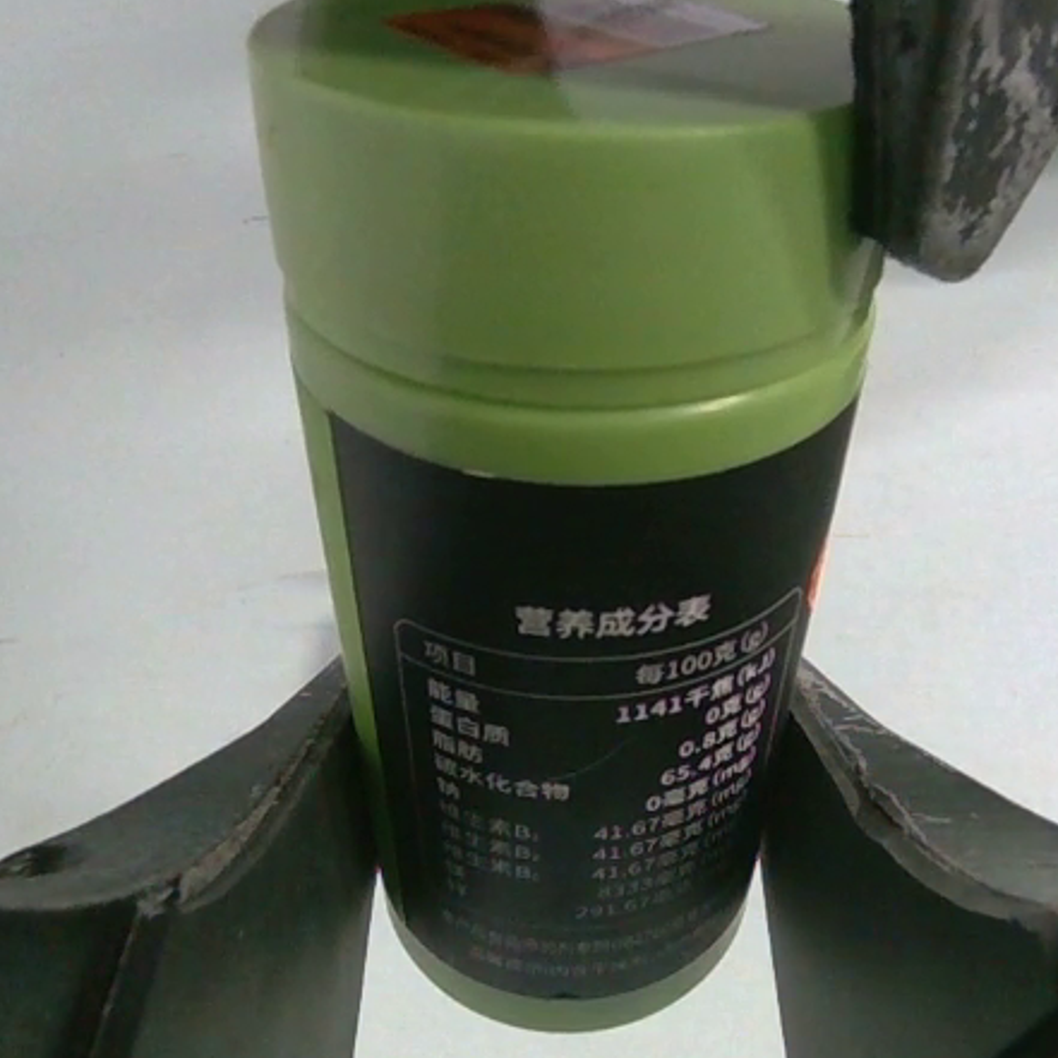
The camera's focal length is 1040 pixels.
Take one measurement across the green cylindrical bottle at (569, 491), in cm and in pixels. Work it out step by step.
Actual size ≈ 4.4 cm
Opposite edges: (323, 523), (844, 456)
Size in the image = √((844 - 323)² + (523 - 456)²) = 525 px
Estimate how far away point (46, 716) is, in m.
0.434
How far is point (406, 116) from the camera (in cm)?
6.2
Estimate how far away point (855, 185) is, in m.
0.068
